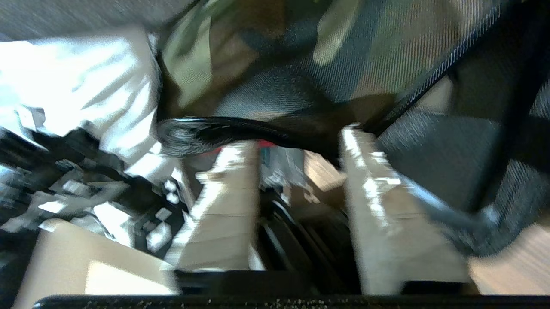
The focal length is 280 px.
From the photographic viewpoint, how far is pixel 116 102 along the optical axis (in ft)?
2.121

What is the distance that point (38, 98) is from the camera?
23.01 inches

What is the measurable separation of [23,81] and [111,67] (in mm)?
165

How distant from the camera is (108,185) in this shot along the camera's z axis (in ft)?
1.856

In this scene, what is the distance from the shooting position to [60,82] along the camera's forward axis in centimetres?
58.9

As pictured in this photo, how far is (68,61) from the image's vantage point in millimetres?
577

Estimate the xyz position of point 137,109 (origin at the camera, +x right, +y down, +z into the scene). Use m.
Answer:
(-0.338, -0.111, 0.671)

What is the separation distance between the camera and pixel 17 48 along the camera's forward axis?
540 millimetres

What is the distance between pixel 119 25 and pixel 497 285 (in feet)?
2.575

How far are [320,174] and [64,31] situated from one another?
586 millimetres

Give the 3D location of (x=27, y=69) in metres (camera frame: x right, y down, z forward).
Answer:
(-0.505, -0.174, 0.558)

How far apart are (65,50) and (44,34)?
0.044 meters

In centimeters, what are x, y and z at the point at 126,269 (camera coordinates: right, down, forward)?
(-18.7, 14.3, 34.5)

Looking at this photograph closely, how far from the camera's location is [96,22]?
0.542m

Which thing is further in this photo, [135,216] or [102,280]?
[135,216]

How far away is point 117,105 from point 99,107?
0.125ft

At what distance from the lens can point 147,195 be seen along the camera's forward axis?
614 millimetres

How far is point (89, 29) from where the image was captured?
0.550 meters

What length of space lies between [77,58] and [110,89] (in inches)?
3.25

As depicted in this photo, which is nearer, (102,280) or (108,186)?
(102,280)
